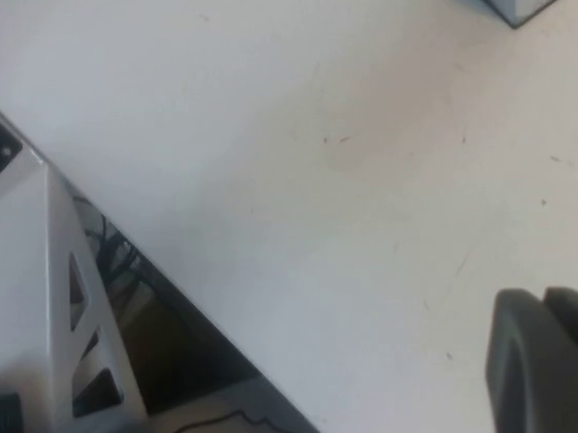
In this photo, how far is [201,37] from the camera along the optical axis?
43.0 centimetres

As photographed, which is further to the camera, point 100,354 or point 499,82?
point 100,354

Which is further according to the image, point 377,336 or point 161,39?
point 161,39

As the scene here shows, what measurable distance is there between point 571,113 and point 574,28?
0.053 meters

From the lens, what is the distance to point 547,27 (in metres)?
0.355

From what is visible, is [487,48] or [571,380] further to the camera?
[487,48]

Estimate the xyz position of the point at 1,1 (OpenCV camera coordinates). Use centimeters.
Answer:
(-23.0, -17.2, 50.4)

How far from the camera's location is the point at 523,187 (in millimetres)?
330

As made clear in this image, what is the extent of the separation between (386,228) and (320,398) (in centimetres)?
9.8

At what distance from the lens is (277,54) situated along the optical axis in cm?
40.6

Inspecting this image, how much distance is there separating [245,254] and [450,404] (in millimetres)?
139

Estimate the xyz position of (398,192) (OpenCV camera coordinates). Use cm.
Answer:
(6.2, -1.3, 35.0)

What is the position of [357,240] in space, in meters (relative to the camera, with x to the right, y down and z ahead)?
(0.038, 0.013, 0.348)

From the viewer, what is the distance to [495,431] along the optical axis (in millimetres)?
297

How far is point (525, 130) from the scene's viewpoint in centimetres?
34.0

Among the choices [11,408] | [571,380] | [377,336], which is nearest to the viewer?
[571,380]

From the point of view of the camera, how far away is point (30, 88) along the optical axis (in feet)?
1.519

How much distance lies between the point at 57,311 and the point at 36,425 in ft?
0.270

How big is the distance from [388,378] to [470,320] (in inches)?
2.02

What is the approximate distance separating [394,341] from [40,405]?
0.278 meters

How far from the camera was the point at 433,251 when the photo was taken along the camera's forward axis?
0.333m

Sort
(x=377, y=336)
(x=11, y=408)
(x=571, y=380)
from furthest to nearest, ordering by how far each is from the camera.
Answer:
(x=11, y=408), (x=377, y=336), (x=571, y=380)

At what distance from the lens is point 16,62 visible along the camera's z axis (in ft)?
1.564
